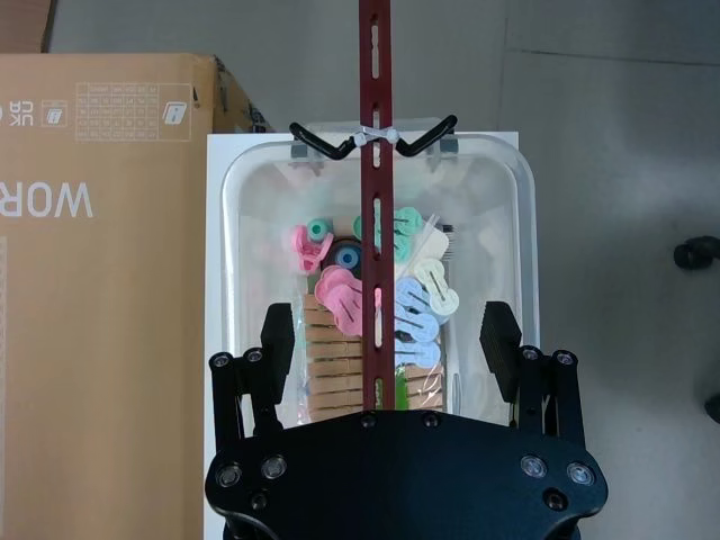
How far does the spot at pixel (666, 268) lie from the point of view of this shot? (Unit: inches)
37.2 inches
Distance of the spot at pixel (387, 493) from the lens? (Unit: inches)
4.0 inches
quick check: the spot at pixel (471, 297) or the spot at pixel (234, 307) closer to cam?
The spot at pixel (234, 307)
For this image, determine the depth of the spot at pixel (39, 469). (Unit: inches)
18.7 inches
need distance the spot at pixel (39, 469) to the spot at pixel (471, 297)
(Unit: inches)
19.5 inches
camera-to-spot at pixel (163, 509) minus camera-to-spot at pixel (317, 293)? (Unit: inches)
4.2 inches
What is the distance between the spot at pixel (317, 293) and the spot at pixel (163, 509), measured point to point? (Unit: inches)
12.5 inches
